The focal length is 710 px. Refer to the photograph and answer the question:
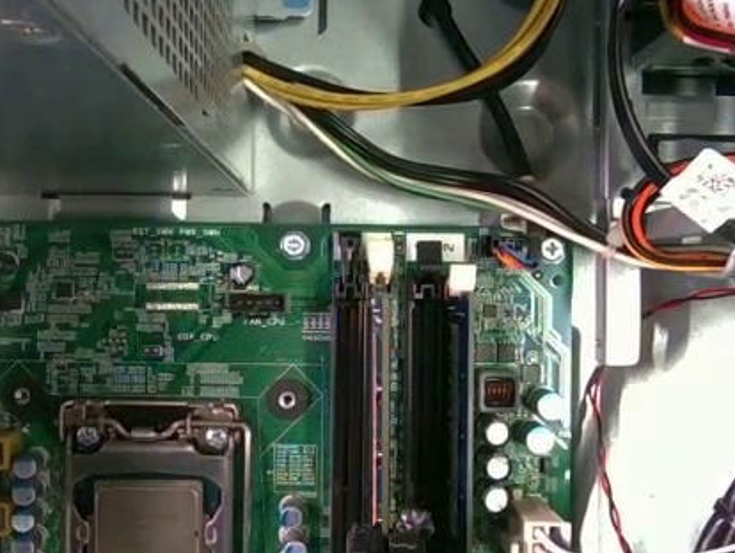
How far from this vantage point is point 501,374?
0.640 ft

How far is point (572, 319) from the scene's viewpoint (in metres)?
0.204

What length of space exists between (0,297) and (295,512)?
0.103 meters

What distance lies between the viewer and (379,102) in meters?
0.171

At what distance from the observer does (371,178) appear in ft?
0.685

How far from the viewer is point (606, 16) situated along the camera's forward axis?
209mm

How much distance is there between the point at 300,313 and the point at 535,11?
0.325 feet

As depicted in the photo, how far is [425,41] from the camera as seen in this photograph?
212 mm

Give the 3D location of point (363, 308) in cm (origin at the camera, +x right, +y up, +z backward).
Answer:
(-0.1, -0.9, -19.6)

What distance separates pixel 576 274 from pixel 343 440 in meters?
0.084

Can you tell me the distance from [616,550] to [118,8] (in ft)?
0.661

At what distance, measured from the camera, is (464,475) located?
18.3 centimetres

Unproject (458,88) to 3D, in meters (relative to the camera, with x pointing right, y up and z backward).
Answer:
(0.021, 0.043, -0.163)

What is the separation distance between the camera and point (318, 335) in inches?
7.84

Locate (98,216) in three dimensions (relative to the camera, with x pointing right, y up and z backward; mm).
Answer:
(-78, 17, -200)

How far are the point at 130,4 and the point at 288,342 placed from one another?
0.406 ft

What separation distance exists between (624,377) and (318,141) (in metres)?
0.117

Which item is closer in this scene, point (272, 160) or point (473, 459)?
point (473, 459)

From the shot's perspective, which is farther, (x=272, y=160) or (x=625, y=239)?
(x=272, y=160)

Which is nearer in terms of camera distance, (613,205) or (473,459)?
(473,459)

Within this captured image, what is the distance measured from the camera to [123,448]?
192mm
